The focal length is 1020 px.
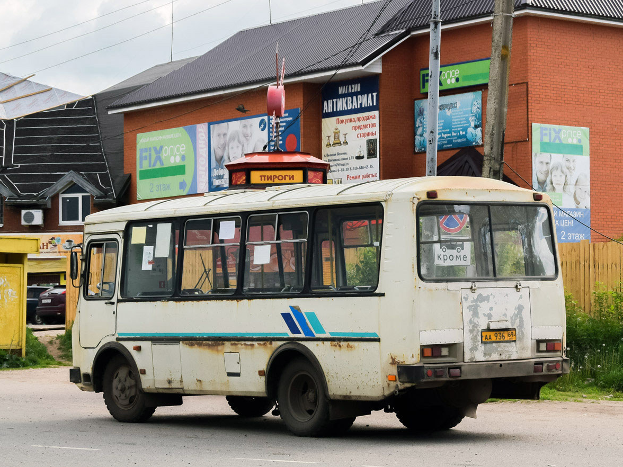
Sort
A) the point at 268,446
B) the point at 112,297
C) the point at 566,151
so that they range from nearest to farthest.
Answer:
the point at 268,446 → the point at 112,297 → the point at 566,151

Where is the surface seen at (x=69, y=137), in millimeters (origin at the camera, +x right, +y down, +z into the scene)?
(-10967, -4336, 46153)

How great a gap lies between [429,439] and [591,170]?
57.3 ft

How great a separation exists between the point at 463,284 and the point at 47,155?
38.0m

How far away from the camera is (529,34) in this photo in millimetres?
26096

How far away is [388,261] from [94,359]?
17.0ft

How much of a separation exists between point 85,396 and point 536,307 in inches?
374

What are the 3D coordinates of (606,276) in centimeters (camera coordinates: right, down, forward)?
(510, 75, 1761)

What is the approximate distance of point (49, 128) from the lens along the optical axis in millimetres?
46275

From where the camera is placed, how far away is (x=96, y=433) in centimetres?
1202

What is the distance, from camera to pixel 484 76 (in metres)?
26.7

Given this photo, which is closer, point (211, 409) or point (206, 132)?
point (211, 409)

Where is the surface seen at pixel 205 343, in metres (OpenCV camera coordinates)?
(-1.27, 1.33, 12.23)

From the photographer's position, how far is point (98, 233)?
14014mm

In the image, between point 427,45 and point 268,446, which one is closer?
point 268,446

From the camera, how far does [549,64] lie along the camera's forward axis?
2643 cm

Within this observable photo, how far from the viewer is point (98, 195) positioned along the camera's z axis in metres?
42.8

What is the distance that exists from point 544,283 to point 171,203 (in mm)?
5005

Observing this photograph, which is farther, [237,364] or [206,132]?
[206,132]

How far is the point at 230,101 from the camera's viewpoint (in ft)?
112

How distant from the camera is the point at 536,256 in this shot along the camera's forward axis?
11180 mm

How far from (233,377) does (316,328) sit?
150 cm

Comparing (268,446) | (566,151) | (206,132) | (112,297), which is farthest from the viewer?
(206,132)
